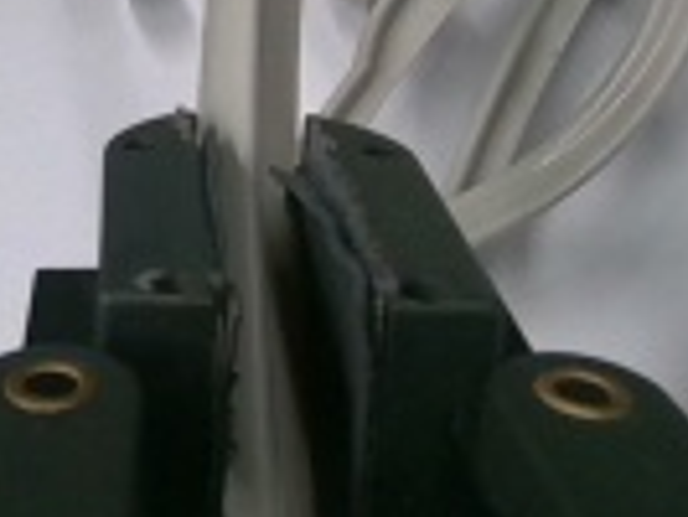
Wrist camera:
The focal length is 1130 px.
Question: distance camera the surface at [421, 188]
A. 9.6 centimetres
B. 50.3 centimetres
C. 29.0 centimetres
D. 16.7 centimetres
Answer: A. 9.6 centimetres

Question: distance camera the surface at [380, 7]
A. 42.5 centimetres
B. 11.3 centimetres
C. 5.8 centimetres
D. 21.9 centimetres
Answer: D. 21.9 centimetres

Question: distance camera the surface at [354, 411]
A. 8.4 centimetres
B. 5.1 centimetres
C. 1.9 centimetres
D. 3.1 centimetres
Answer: A. 8.4 centimetres

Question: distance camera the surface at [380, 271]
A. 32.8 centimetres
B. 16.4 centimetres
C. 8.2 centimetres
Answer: C. 8.2 centimetres

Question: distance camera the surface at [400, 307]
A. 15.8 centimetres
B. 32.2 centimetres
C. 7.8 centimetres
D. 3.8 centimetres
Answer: C. 7.8 centimetres

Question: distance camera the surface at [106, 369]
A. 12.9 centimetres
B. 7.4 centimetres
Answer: B. 7.4 centimetres

